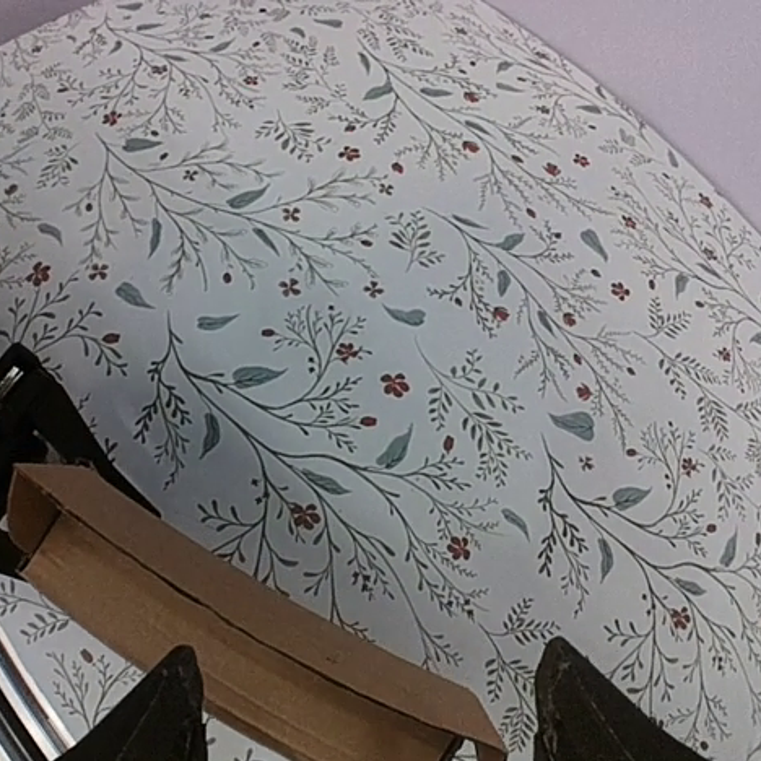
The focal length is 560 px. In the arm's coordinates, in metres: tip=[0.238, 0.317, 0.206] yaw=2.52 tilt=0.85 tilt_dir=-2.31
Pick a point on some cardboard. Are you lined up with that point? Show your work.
Cardboard: at (314, 691)
Spot straight below the gripper: (337, 648)
Gap right in the picture ~ -0.007 m
Gap up in the picture ~ -0.016 m
Picture right, in the arm's axes = (cos(yaw), sin(yaw)) = (cos(2.52), sin(2.52)) = (-0.813, 0.582)
Picture up, in the arm's axes = (-sin(yaw), cos(yaw)) = (-0.582, -0.813)
Move = gap right * picture right + gap up * picture up = -0.007 * (-0.813, 0.582) + (-0.016) * (-0.582, -0.813) = (0.015, 0.009) m
Target = tip + move = (0.238, 0.317) + (0.015, 0.009) = (0.253, 0.326) m
Distance to move = sqrt(0.015**2 + 0.009**2) = 0.017 m
Lined up (within 0.02 m)? 0.017 < 0.02, so yes
